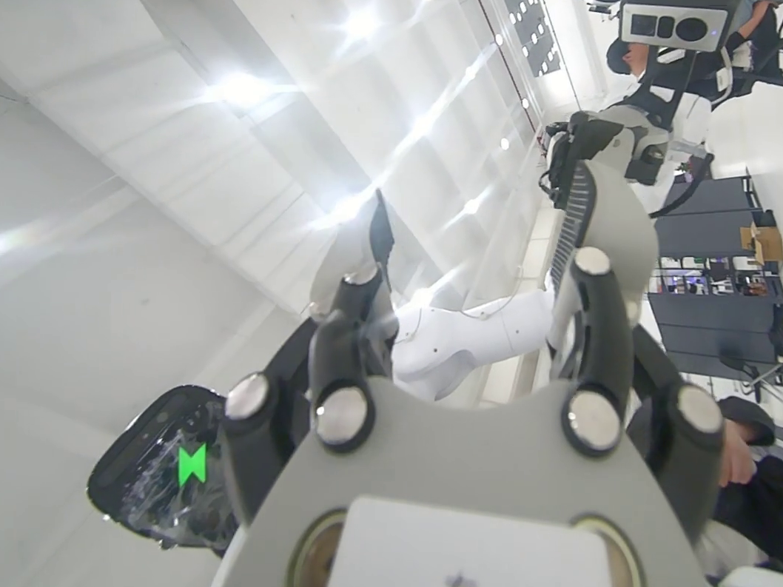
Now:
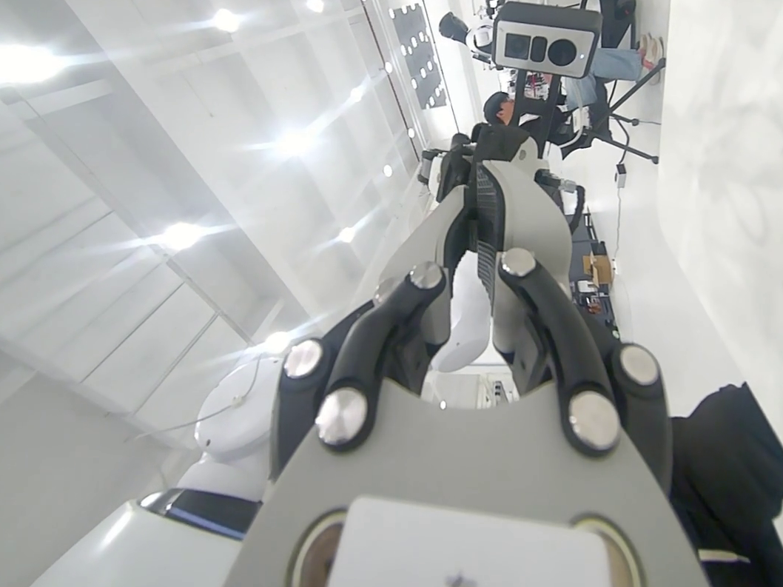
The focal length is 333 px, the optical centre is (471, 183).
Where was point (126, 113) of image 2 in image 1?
[305, 115]
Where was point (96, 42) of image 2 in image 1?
[281, 63]
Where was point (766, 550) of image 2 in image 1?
out of view
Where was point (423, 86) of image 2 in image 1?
[535, 53]
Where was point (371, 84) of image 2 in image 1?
[484, 60]
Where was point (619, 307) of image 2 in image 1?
out of view
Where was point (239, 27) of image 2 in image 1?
[371, 29]
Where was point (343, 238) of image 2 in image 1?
[469, 210]
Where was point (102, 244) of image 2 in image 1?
[302, 216]
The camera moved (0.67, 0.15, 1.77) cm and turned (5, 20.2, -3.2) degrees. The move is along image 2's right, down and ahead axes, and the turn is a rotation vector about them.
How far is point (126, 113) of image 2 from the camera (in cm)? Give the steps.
Same point in image 1: (305, 115)
Lens distortion: small
Without the rotation = (305, 115) rotated by (-5, -20.2, 3.2) degrees = (128, 114)
Disparity in x = 128 - 126 = 2 px, too small to triangulate
Depth by eye ~ 377.6 cm
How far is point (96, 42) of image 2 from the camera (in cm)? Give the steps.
Same point in image 1: (281, 63)
Lens distortion: small
Without the rotation = (281, 63) rotated by (-5, -20.2, 3.2) degrees = (98, 44)
Disparity in x = 98 - 96 = 2 px, too small to triangulate
Depth by eye ~ 356.8 cm
